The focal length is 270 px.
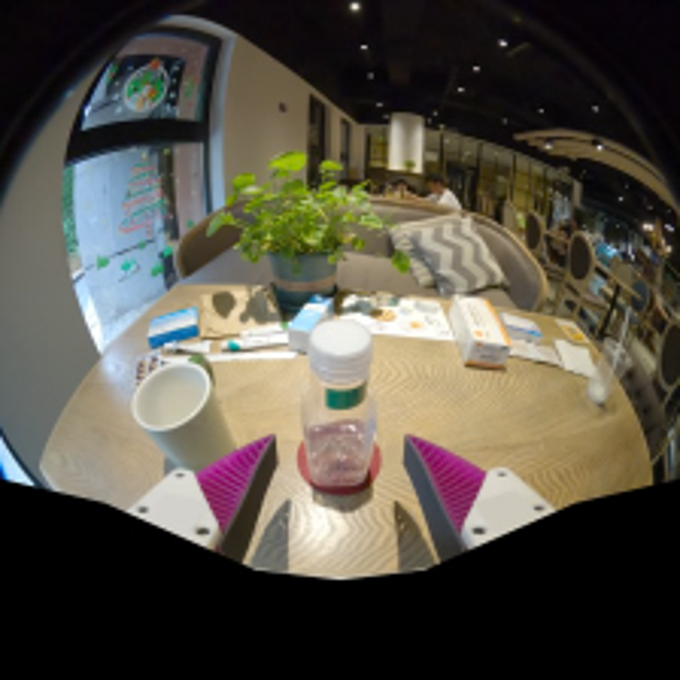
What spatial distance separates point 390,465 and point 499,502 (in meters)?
0.20

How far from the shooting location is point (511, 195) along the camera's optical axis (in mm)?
4535

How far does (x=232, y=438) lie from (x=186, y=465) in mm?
65

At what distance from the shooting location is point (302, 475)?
24.3 cm

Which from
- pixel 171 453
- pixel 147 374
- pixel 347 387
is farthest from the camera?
pixel 147 374

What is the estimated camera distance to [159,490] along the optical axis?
0.07 metres

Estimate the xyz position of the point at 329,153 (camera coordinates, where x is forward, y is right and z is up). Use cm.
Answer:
(377.7, -19.2, 322.0)

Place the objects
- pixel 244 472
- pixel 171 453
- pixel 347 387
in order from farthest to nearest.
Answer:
pixel 171 453 > pixel 347 387 > pixel 244 472

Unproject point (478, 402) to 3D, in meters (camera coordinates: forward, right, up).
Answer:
(0.328, 0.192, -0.088)

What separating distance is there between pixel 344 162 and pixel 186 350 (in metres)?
5.71

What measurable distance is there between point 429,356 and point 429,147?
20.004 ft

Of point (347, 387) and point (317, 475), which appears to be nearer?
point (347, 387)

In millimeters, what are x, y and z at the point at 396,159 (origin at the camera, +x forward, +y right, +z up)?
(4052, 1041, 3360)

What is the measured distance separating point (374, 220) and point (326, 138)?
4494 mm

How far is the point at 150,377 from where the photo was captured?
214 millimetres

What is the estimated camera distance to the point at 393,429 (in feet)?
0.97

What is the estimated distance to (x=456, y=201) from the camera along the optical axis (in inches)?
90.95

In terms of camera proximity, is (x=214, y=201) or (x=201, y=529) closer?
(x=201, y=529)

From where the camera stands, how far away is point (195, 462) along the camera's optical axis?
205 millimetres

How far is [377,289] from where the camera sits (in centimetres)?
111.6

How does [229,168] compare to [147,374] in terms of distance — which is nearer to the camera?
[147,374]

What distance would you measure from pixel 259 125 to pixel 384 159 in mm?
4470

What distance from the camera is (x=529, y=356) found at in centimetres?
40.9
